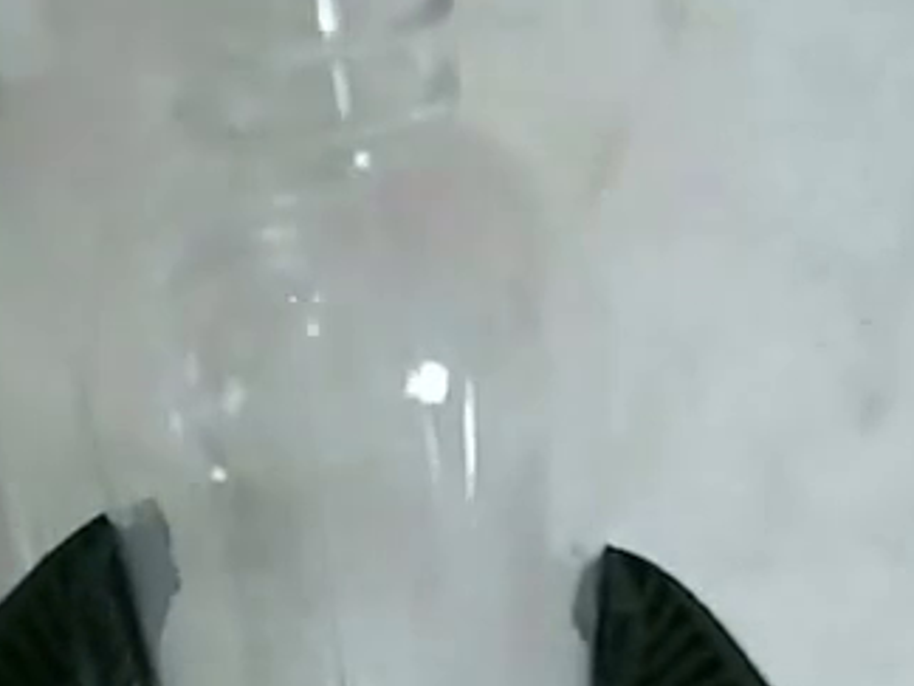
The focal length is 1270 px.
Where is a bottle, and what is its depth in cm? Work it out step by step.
Location: (317, 388)
Opposite edges: (165, 521), (547, 485)
Apparent span = sqrt((547 - 165)^2 + (521 - 485)^2) = 384 px
Physical span: about 5.1 cm
Depth = focal length * physical span / apparent span = 1270 * 5.1 / 384 = 16.9 cm
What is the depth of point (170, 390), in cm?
16.5
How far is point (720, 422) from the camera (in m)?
0.17
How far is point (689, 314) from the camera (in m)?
0.16
